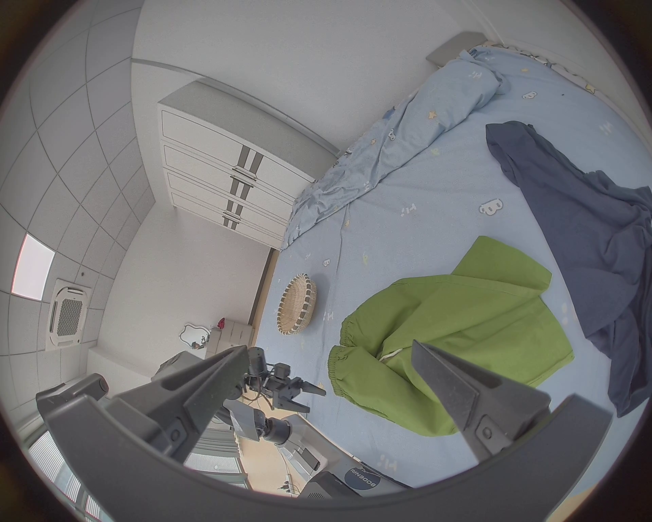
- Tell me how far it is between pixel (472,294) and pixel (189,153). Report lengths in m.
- approx. 2.022 m
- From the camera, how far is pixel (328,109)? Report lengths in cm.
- approx. 122.9 cm
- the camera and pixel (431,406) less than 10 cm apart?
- no
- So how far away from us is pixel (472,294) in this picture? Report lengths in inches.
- approx. 9.4 in
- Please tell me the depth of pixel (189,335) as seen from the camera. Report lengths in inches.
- approx. 104.2 in
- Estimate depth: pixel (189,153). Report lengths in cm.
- approx. 118.1 cm
